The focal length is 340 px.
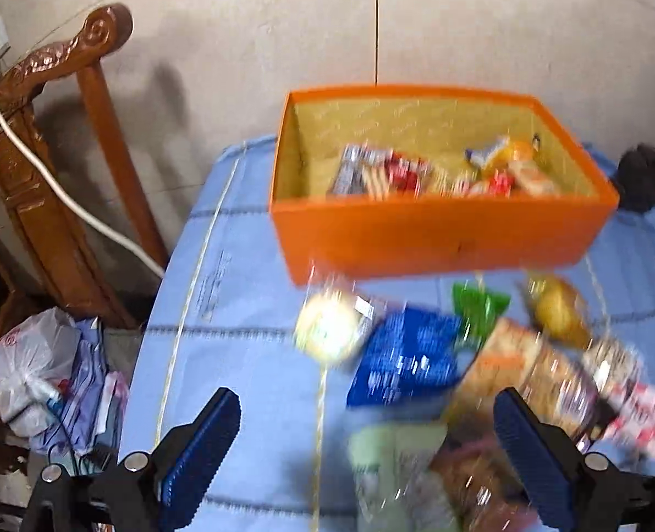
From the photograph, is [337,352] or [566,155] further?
[566,155]

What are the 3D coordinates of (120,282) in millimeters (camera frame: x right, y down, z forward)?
(-647, 34, 910)

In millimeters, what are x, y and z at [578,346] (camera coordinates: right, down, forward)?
(229, 69, 242)

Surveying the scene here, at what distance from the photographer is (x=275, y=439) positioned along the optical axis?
0.262 meters

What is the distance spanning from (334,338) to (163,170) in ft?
1.620

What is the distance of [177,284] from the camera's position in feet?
1.215

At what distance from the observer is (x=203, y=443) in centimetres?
8.2

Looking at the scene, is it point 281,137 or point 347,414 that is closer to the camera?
point 347,414

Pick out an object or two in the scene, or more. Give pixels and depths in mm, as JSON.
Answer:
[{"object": "blue cloth", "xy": [238, 280], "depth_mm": 363}]

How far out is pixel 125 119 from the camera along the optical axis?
46.3 centimetres

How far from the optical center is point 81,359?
562mm

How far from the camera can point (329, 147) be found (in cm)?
45.1

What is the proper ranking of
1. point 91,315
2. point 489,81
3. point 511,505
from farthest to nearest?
1. point 91,315
2. point 489,81
3. point 511,505

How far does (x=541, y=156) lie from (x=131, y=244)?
57.3 cm

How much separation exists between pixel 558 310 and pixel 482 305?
72 mm

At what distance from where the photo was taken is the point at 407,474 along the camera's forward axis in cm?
20.2

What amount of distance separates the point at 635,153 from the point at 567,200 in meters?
0.269

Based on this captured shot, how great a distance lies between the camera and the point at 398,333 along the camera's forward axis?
0.858 ft
